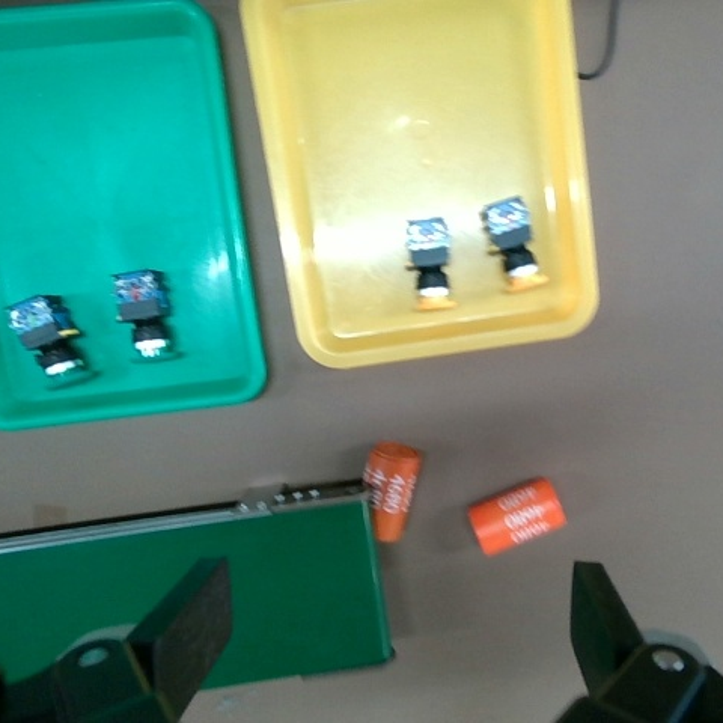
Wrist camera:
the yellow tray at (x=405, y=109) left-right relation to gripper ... left
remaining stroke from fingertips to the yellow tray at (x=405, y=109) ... 0.375 meters
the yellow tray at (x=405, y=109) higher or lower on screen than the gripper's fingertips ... higher
